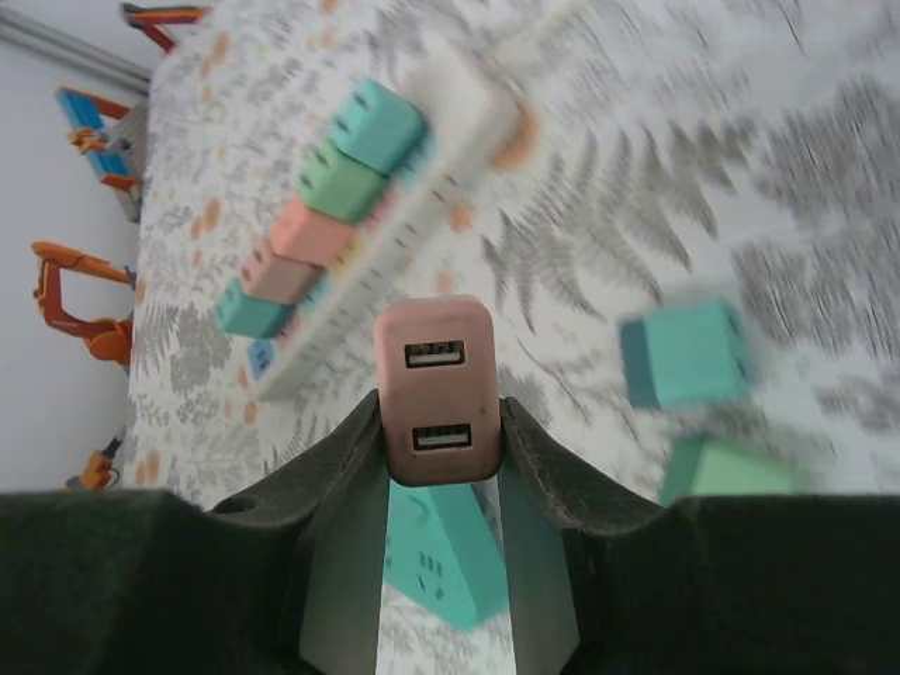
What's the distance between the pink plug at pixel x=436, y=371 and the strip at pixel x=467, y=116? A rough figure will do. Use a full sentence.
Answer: A straight line from the pink plug at pixel x=436, y=371 to the strip at pixel x=467, y=116 would be 24 centimeters long.
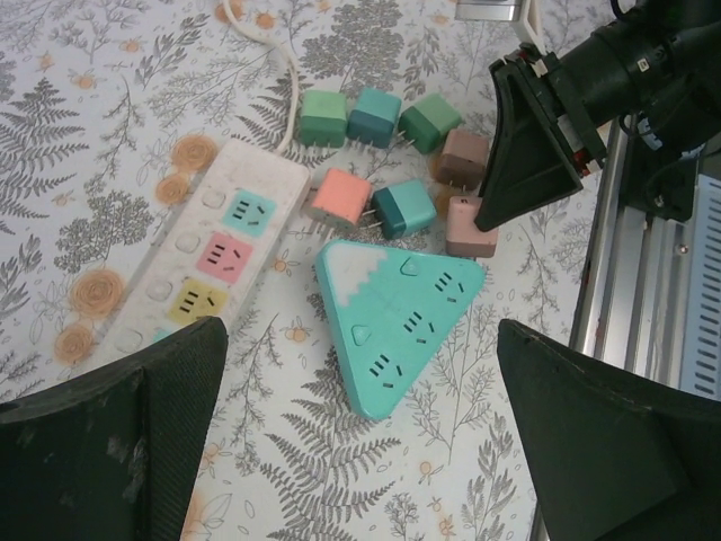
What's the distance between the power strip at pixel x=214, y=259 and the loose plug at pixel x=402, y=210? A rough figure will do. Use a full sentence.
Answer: A straight line from the power strip at pixel x=214, y=259 to the loose plug at pixel x=402, y=210 would be 16 centimeters long.
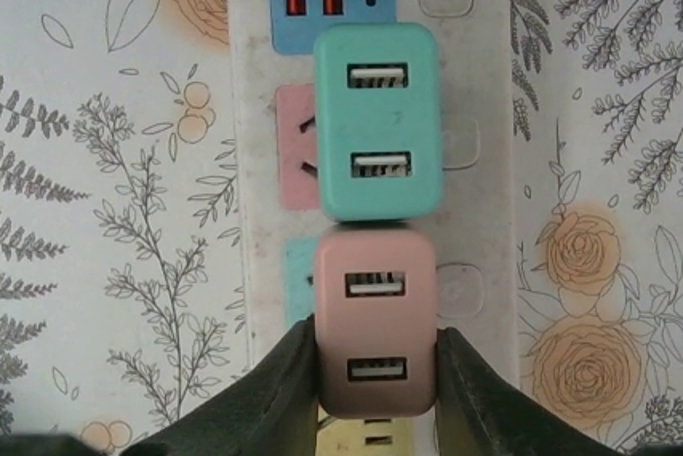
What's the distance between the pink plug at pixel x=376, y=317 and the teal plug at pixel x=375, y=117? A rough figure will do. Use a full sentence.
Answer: A straight line from the pink plug at pixel x=376, y=317 to the teal plug at pixel x=375, y=117 would be 4 centimeters long.
